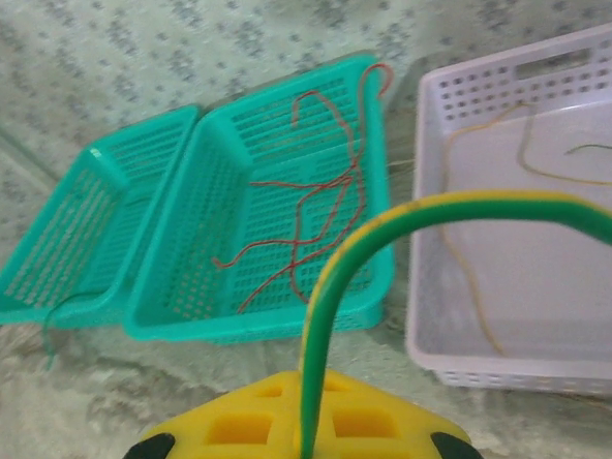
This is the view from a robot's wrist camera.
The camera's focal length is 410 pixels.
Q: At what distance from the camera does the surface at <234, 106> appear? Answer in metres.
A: approximately 0.559 metres
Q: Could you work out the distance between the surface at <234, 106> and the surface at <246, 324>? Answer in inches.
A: approximately 13.7 inches
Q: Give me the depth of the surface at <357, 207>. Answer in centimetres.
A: approximately 48.3 centimetres
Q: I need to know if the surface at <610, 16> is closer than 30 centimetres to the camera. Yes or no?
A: no
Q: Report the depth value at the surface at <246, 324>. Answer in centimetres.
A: approximately 31.7 centimetres
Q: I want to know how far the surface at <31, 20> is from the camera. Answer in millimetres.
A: approximately 558 millimetres
